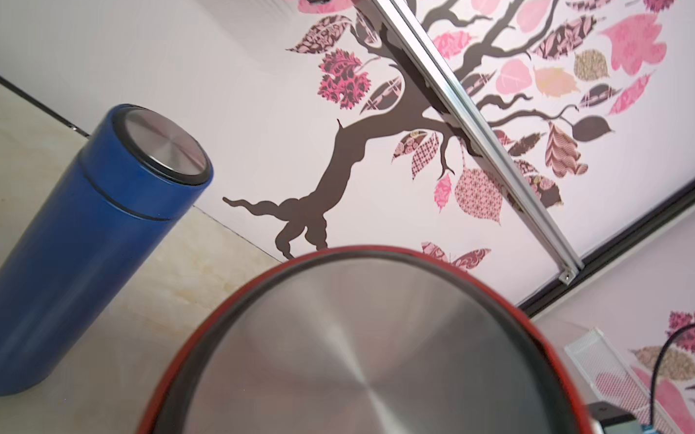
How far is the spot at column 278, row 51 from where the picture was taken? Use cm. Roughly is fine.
Estimated at 48 centimetres.

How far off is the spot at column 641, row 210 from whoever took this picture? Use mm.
Depth: 737 millimetres.

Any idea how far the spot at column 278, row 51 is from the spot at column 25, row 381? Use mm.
I get 428 millimetres.

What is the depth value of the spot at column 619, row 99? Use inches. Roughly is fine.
Looks like 23 inches.

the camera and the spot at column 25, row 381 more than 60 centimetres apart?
No.

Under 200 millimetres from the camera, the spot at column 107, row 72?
No.

